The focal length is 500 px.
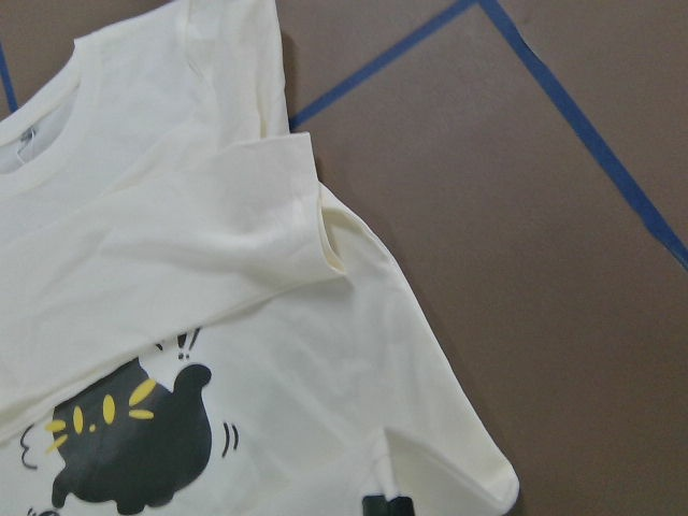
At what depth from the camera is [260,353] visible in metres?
0.328

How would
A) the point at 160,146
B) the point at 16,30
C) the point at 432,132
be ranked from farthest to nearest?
1. the point at 16,30
2. the point at 160,146
3. the point at 432,132

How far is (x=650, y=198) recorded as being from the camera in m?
0.278

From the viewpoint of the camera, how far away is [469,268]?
11.96 inches

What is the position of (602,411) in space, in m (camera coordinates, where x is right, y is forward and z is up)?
(0.137, 0.265, -0.083)

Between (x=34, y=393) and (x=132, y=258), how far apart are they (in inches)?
4.77

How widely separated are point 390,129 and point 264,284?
0.136 m

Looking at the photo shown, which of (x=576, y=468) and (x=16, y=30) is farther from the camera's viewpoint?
(x=16, y=30)

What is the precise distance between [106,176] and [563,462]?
15.41 inches

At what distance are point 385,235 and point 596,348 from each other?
139 millimetres

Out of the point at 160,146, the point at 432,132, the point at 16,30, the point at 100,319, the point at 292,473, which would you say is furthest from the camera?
the point at 16,30

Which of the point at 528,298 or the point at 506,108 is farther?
the point at 506,108

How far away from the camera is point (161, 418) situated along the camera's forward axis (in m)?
0.337

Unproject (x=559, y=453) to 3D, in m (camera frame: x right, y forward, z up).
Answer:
(0.116, 0.268, -0.106)

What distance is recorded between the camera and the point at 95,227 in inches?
15.05

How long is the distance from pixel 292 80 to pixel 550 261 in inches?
8.94

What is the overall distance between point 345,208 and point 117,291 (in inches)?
7.11

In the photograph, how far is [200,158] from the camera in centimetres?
37.8

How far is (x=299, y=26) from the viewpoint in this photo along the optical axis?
1.262 ft

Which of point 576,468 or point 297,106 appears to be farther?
point 297,106

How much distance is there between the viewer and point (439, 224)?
0.316m

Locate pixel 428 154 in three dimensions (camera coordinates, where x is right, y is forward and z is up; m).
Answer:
(0.055, 0.327, 0.067)

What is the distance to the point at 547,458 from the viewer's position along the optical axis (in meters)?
0.270
